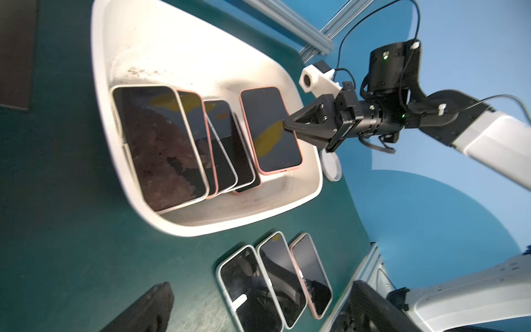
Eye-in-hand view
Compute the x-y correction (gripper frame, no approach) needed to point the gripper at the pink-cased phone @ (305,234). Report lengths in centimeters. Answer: Right: 9.5 cm and down: 19.8 cm.
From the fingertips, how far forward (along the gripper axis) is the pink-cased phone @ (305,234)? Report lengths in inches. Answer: 9.9 in.
